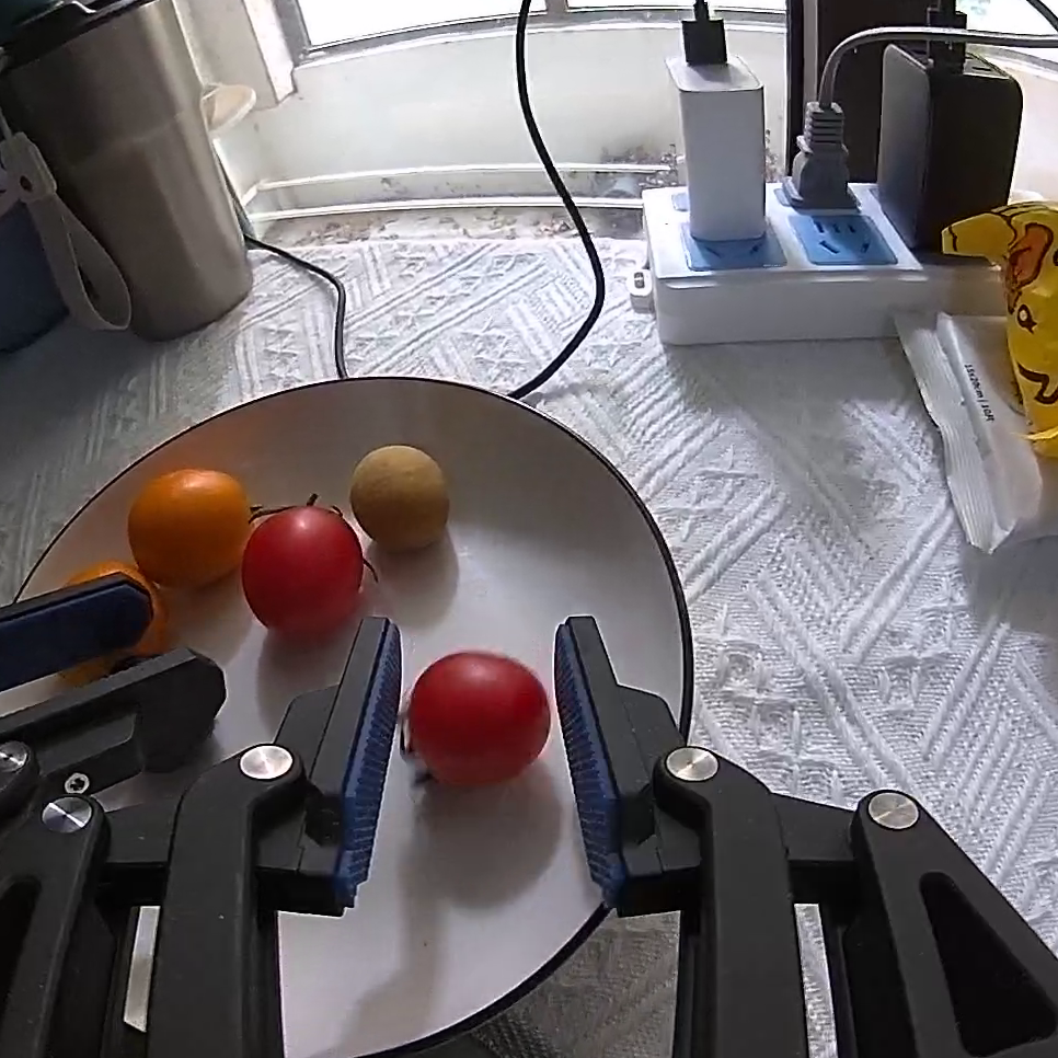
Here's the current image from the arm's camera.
Input: Not the length, the width: how wide is the tan fruit at 397,486?
a. 2.5 centimetres
b. 1.4 centimetres
Output: a
Input: Okay, the white plate at 475,901 versus the tan fruit at 397,486: which one's closer to the camera?
a. the white plate
b. the tan fruit
Output: a
Input: how far apart the tan fruit at 397,486 and the red tomato at 482,713
a. 6.9 centimetres
b. 11.1 centimetres
Output: a
Input: How far away does the red tomato at 482,713 sit from the point where this was shot?
a. 22.0 centimetres
b. 30.8 centimetres
c. 15.7 centimetres
d. 11.2 centimetres
Output: d
